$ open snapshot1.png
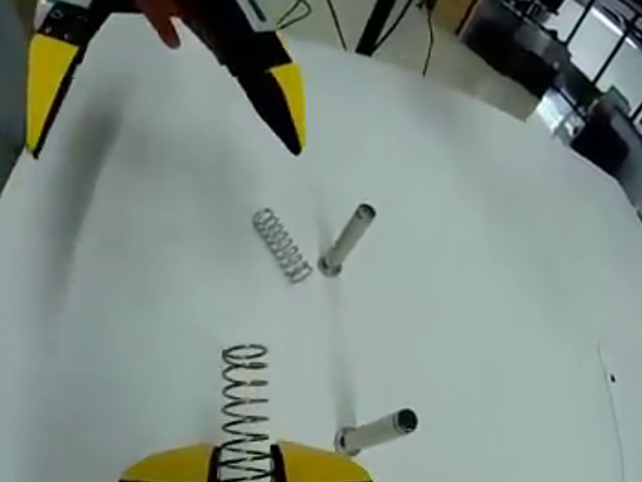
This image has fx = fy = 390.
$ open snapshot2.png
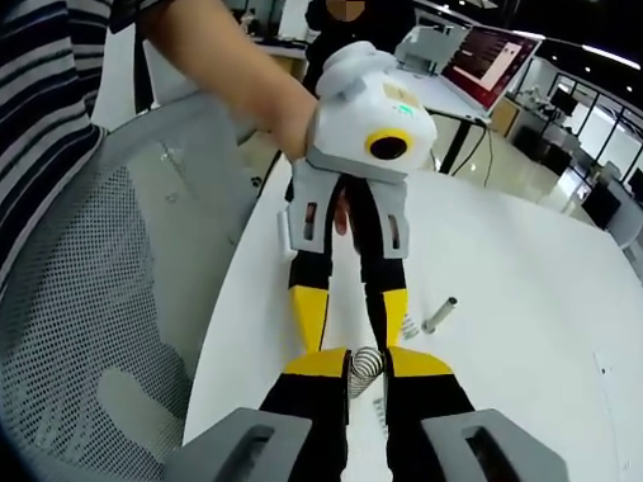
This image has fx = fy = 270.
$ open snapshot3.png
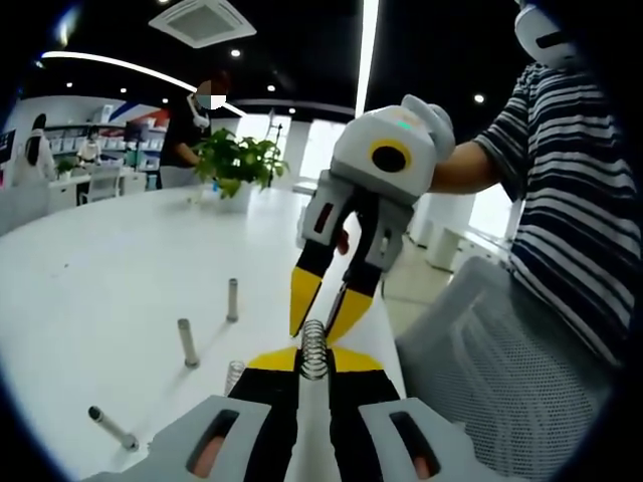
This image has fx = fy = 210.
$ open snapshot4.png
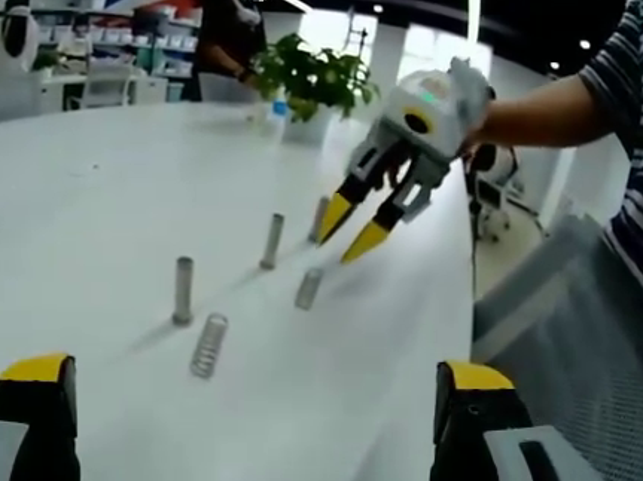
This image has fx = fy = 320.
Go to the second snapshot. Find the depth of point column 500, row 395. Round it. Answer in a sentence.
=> Seen from the camera, point column 500, row 395 lies at a depth of 0.21 metres.
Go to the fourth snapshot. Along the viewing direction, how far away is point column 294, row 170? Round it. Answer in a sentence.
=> Point column 294, row 170 is at a depth of 0.63 metres.
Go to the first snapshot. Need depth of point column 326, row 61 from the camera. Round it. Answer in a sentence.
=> Relative to the camera, point column 326, row 61 sits at a depth of 0.48 metres.
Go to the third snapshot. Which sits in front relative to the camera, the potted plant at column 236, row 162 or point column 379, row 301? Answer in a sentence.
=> Of the potted plant at column 236, row 162 and point column 379, row 301, nearest the camera position is point column 379, row 301.
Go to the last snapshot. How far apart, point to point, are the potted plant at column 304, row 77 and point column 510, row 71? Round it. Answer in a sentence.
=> The potted plant at column 304, row 77 and point column 510, row 71 are 4.67 metres apart.
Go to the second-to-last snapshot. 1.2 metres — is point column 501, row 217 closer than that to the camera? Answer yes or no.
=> no
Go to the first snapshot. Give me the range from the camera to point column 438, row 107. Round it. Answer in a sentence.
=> Measured from the camera, point column 438, row 107 is 0.52 metres away.
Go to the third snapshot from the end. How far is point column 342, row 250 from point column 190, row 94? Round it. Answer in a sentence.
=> The direct distance between point column 342, row 250 and point column 190, row 94 works out to 0.27 metres.
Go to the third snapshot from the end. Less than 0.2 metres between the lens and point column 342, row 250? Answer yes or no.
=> no
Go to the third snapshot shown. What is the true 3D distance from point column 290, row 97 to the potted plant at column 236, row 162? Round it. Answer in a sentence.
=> The straight-line distance between point column 290, row 97 and the potted plant at column 236, row 162 is 4.44 metres.
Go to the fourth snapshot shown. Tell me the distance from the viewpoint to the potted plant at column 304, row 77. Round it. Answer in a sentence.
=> By my estimate, the potted plant at column 304, row 77 is 0.83 metres from the camera.
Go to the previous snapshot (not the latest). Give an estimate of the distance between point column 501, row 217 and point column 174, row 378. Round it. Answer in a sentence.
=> Taking depth into account, point column 501, row 217 and point column 174, row 378 are 4.60 metres apart.
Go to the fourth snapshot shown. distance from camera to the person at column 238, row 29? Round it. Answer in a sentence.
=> The scene depth at the person at column 238, row 29 is 1.22 metres.
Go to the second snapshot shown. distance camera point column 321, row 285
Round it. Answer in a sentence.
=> The camera sees point column 321, row 285 at a depth of 0.16 metres.
